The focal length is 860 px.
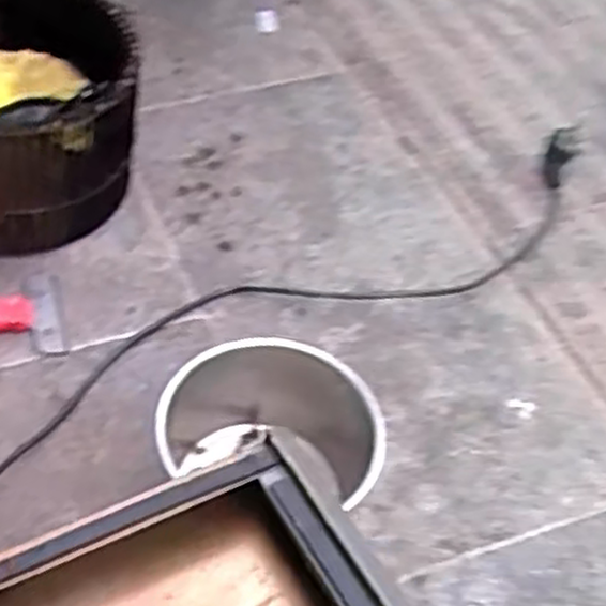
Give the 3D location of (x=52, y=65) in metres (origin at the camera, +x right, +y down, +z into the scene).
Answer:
(-0.243, -0.229, 0.836)

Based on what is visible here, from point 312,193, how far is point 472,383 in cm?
26.5

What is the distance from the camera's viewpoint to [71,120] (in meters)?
0.717

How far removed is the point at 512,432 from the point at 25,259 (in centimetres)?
46.2

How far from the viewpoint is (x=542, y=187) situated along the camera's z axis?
95.3 centimetres

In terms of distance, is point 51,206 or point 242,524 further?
point 51,206

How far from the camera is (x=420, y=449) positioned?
72.9 cm

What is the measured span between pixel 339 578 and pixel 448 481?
0.378 m

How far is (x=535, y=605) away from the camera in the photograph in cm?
65.2

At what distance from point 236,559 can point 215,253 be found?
1.598ft

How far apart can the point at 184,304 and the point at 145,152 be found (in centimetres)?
21.9

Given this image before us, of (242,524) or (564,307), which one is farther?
(564,307)

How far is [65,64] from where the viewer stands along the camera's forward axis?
2.784 feet

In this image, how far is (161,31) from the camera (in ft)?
3.349

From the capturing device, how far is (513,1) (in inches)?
46.04

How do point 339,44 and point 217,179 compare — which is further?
point 339,44

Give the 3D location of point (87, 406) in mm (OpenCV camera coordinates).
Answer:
(-181, 86, 704)

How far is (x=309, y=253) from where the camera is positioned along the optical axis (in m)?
0.853

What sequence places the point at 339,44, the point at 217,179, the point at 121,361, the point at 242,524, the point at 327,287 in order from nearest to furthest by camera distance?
the point at 242,524 → the point at 121,361 → the point at 327,287 → the point at 217,179 → the point at 339,44

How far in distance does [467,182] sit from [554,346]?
0.212m

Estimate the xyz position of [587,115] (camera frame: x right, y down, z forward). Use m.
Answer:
(0.312, -0.206, 1.029)

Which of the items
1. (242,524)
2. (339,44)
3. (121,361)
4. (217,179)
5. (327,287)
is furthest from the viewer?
(339,44)

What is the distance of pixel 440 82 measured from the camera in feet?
3.429
